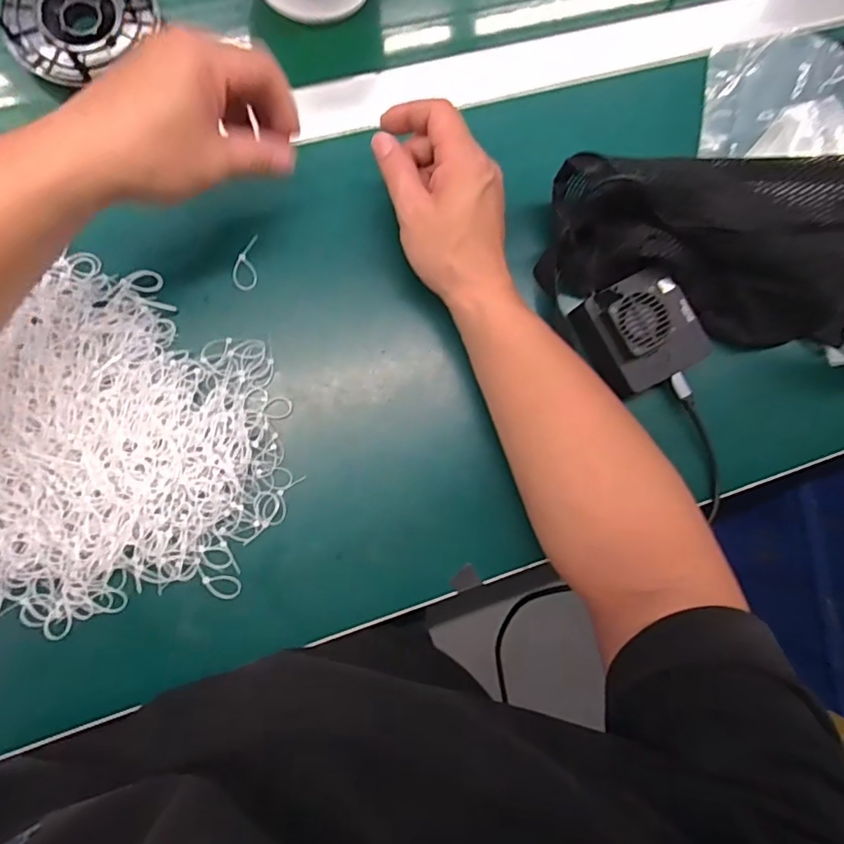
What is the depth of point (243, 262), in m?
0.388
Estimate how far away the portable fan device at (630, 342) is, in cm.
39.5
